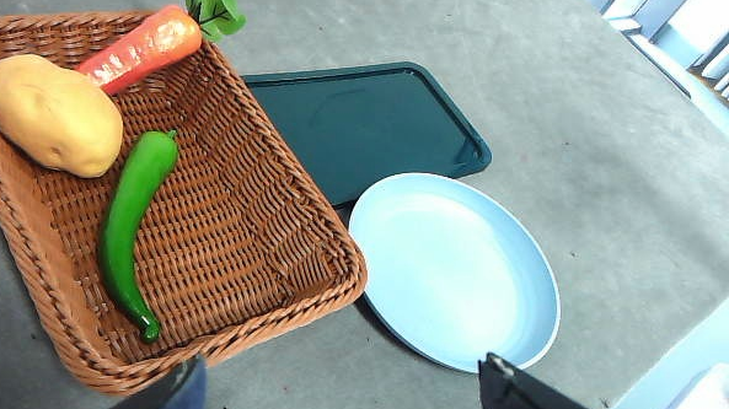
### How much do the fingers need to go left or right to get in line with the basket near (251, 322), in centimeters? Round it. Answer in a sentence.
The lateral offset of the basket from the gripper fingertips is 6 centimetres to the left.

### For the potato, what's the left/right correction for the gripper, in centimeters? Round it. Answer in a sentence.
Compared with the fingertips, the potato sits off to the side by 18 centimetres to the left.

### Does the TCP fall short of the potato after 20 centimetres along its heading?
yes

### In gripper-forward terms, how far away is the basket from the tips, in centimeters? Round it. Answer in a sentence.
The forward distance from the fingertips along the gripper's pointing direction to the basket is 18 centimetres.

### Along the gripper's own up/down axis, how far is the potato from the gripper's pointing line, in centimeters? Round it. Answer in a sentence.
In the wrist view, the vertical jog that puts the tool tip in line with the potato is 3 centimetres up.

